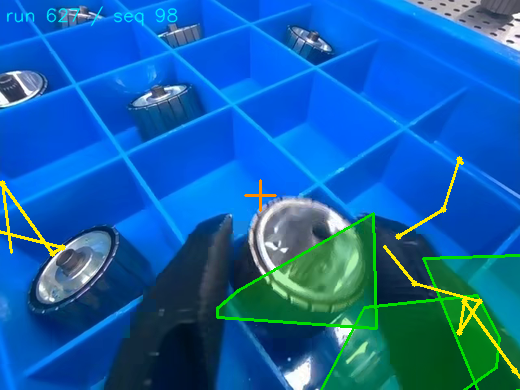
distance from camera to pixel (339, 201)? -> about 0.120 meters
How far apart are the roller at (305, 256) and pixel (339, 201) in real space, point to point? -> about 0.037 meters
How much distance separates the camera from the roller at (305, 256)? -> about 0.091 meters
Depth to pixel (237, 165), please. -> about 0.169 meters
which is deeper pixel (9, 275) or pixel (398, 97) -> pixel (398, 97)
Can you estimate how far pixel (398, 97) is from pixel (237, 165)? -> about 0.107 meters
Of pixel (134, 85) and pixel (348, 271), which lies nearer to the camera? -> pixel (348, 271)
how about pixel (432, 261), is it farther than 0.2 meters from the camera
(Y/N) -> N
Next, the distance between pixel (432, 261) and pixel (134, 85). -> about 0.162 meters
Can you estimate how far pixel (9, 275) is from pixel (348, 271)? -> about 0.110 meters
